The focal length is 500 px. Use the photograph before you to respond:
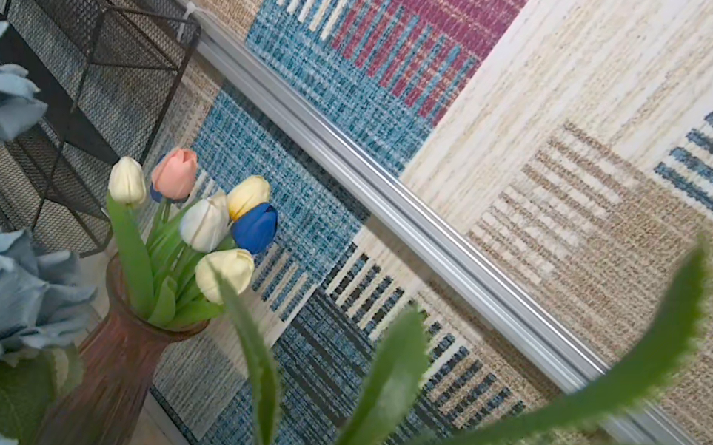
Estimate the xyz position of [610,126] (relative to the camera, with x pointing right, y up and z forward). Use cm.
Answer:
(18.1, 6.7, 41.4)

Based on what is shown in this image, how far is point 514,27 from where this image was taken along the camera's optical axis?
42.4 cm

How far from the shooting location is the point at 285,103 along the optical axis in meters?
0.453

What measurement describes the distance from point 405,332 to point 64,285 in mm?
128

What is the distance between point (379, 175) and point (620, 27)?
0.637ft

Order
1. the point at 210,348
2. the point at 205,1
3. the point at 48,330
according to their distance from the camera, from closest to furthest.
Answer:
the point at 48,330 → the point at 205,1 → the point at 210,348

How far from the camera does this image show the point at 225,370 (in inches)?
22.65

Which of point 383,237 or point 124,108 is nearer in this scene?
point 383,237

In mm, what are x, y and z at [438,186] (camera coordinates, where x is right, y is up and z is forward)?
(67, 30, 465)

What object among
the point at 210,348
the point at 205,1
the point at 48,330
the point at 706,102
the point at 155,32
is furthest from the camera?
the point at 210,348

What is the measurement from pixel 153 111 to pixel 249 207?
0.247m

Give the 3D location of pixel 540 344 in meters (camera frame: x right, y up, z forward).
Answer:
(0.130, -0.084, 0.407)

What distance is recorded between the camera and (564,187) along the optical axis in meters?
0.431

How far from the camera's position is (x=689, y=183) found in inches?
15.88

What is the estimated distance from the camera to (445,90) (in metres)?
0.450

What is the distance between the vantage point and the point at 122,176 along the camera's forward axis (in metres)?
0.393

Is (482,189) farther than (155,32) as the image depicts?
No

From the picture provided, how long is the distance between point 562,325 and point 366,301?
172mm

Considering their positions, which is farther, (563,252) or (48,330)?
(563,252)

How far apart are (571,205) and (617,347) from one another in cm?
10.8

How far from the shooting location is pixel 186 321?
0.394m

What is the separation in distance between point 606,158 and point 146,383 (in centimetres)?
41.7

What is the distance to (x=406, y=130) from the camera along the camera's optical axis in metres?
0.468
